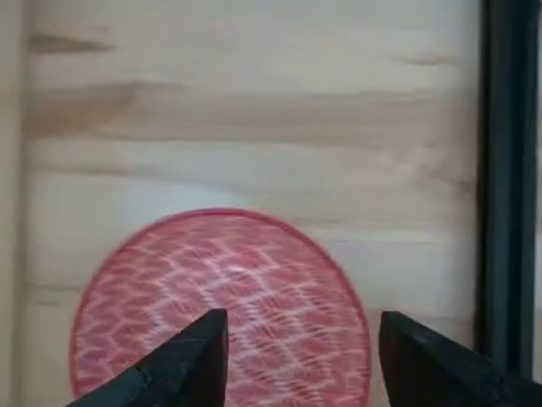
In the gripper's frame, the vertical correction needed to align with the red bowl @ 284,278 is 4.1 cm down.
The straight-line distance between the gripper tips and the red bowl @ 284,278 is 13.1 cm.
